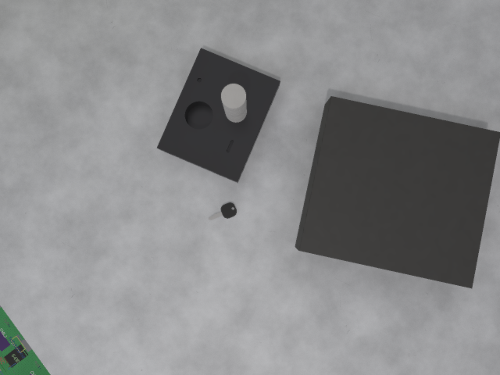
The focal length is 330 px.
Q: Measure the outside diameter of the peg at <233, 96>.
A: 3.0 cm
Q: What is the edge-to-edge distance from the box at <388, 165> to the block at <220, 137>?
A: 7.1 cm
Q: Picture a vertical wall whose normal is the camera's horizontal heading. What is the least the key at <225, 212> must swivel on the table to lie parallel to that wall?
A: 23 deg
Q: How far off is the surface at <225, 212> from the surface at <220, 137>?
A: 10.5 cm
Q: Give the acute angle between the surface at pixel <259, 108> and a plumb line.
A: 90 deg
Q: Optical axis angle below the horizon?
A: 87 deg
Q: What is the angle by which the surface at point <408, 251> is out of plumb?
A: 90 deg
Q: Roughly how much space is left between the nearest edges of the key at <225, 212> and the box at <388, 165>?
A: 9.1 cm
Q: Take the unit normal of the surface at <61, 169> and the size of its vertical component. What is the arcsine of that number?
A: 90 deg
